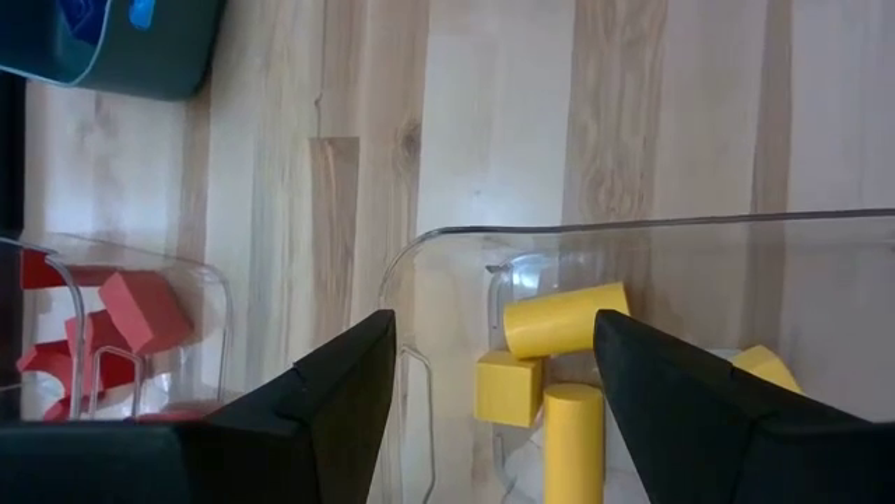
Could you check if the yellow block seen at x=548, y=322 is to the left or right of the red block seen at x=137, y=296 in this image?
right
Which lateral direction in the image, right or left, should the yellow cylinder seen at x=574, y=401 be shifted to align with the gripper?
left
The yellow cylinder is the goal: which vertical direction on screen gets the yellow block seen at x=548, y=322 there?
down
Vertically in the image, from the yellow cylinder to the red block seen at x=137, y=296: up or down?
up
